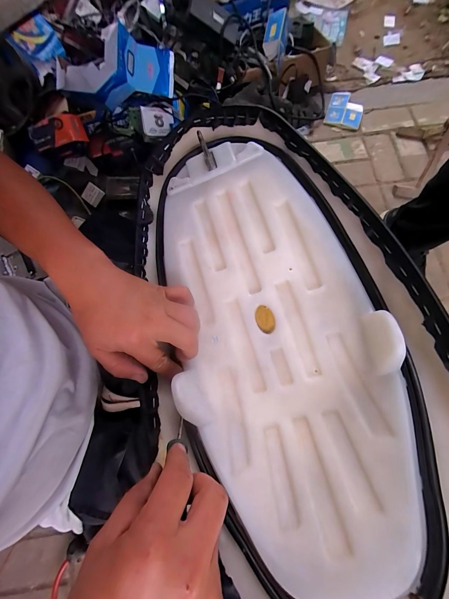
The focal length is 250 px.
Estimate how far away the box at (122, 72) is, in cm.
76.7
